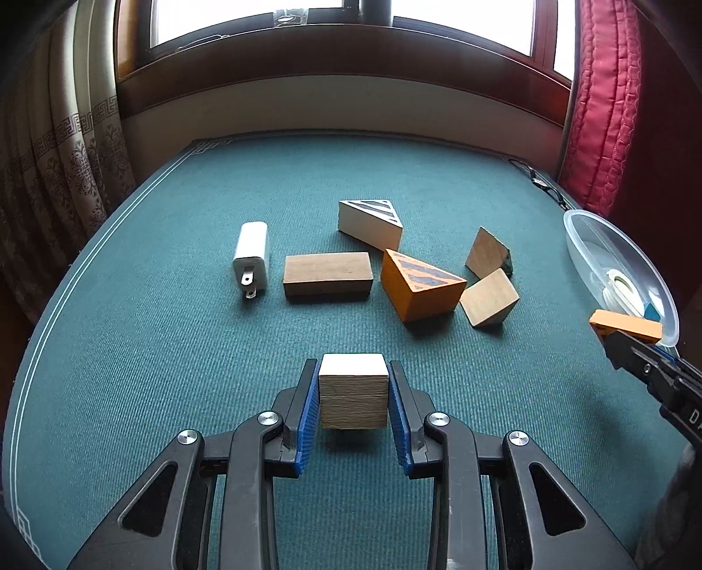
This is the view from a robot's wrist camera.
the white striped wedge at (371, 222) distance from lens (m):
0.209
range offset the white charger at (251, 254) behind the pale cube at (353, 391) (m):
0.054
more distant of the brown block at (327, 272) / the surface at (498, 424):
brown block at (327, 272)
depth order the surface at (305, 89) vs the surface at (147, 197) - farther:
surface at (305, 89)
